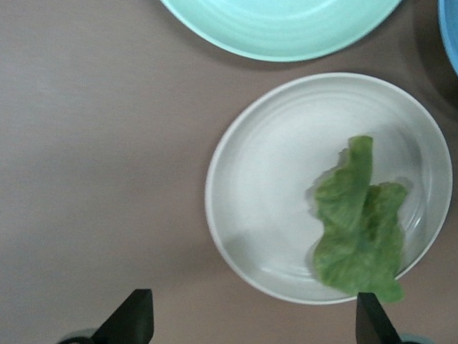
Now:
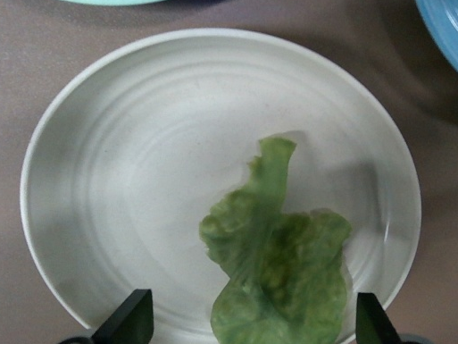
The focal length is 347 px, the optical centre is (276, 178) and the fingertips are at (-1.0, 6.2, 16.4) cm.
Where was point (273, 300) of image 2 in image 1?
[365, 237]
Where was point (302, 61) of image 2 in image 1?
[383, 89]
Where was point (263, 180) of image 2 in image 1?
[357, 161]
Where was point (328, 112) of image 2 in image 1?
[392, 119]
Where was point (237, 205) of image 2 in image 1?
[341, 178]
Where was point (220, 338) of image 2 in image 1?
[320, 274]
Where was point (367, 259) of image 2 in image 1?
[414, 216]
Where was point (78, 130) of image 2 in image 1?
[240, 133]
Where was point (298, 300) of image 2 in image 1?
[380, 238]
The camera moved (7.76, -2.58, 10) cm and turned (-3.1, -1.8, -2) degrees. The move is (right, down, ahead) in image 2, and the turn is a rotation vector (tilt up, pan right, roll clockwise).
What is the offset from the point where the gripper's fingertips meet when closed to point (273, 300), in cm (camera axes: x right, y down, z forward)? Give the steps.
Match in image 1: (365, 237)
Lens distortion: small
With the camera's turn undone = (365, 237) rotated by (3.1, 1.8, 2) degrees = (374, 222)
Shift in x = 374 - 273 = 101 px
Pixels from centre = 374 - 276 = 98 px
Depth = (focal length * move right - pixels from centre * move ahead) / shift = (347 * 7.76 - 98 * 10) / 101 = (2692.72 - 980) / 101 = 1712.72 / 101 = 17.0 cm
Right of the camera = (x - centre x) * depth / focal length = (273 - 276) * 17.0 / 347 = -0.1 cm
Down from the camera = (y - centre y) * depth / focal length = (300 - 178) * 17.0 / 347 = 6.0 cm
Offset = (right, down, depth) - fingertips = (-0.1, 6.0, 17.0) - (-1.0, 6.2, 16.4) = (0.9, -0.2, 0.6) cm
Would the fingertips close on that exact spot? yes
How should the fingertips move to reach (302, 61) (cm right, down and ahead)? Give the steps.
Match in image 1: (383, 89)
Lens distortion: small
With the camera's turn undone = (383, 89) rotated by (3.1, 1.8, 2) degrees = (400, 72)
Shift in x = 400 - 302 = 98 px
Pixels from centre = 400 - 276 = 124 px
Depth = (focal length * move right - pixels from centre * move ahead) / shift = (347 * 7.76 - 124 * 10) / 98 = (2692.72 - 1240) / 98 = 1452.72 / 98 = 14.8 cm
Right of the camera = (x - centre x) * depth / focal length = (302 - 276) * 14.8 / 347 = 1.1 cm
Down from the camera = (y - centre y) * depth / focal length = (61 - 178) * 14.8 / 347 = -5.0 cm
Offset = (right, down, depth) - fingertips = (1.1, -5.0, 14.8) - (-1.0, 6.2, 16.4) = (2.1, -11.2, -1.6) cm
Would the fingertips close on that exact spot? no
